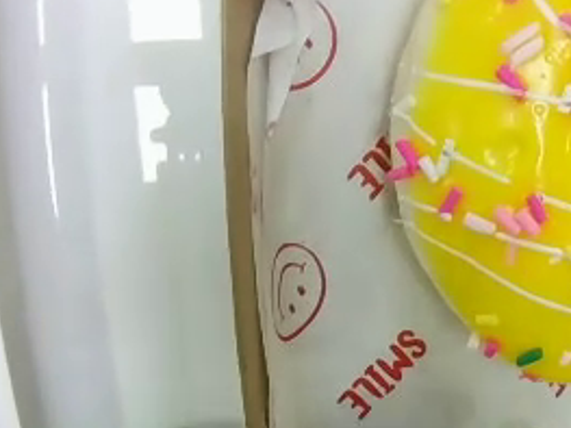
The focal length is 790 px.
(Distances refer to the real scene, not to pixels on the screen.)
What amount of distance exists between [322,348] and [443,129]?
0.052 m

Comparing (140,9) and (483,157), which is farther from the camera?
(140,9)

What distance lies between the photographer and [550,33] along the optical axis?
0.112 m

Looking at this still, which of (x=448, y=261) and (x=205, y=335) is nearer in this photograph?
(x=448, y=261)

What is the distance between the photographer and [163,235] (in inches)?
5.70

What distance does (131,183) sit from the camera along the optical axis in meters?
0.142

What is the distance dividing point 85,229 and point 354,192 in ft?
0.165

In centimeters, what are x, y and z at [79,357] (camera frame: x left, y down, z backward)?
(4.0, 2.7, -14.6)

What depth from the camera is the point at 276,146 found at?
0.462ft

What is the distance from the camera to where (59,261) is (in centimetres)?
14.1

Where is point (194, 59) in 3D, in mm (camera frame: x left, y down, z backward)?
(17, -28, -139)

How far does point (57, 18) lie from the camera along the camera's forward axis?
0.437ft

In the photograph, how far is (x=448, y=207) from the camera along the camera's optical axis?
0.120m

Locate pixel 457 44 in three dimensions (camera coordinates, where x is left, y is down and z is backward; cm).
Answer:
(-2.6, -2.6, -11.6)

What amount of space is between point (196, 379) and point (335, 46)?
6.9cm

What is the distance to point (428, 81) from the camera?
0.120 metres

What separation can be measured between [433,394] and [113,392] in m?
0.064

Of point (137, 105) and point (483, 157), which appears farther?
point (137, 105)

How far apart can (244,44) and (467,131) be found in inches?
1.52

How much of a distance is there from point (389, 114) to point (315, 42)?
1.9 centimetres

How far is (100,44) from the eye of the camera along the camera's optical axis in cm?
13.6
